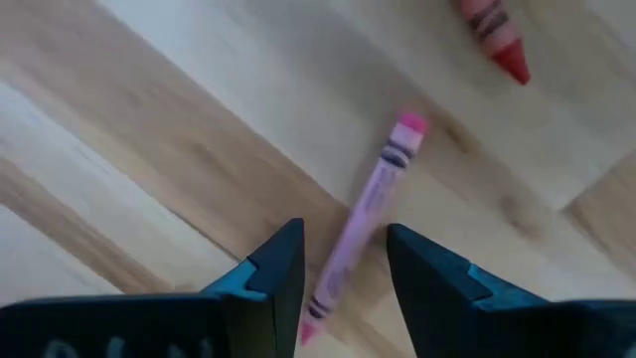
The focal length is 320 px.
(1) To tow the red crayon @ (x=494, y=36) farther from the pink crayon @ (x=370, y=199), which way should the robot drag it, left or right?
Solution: Right
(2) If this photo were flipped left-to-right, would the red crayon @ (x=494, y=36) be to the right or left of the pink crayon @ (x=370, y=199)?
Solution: Left
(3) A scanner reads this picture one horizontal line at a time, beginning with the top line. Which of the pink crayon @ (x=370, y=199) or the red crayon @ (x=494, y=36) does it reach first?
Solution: The red crayon
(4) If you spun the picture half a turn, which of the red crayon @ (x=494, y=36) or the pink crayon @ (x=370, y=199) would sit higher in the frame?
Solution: The pink crayon
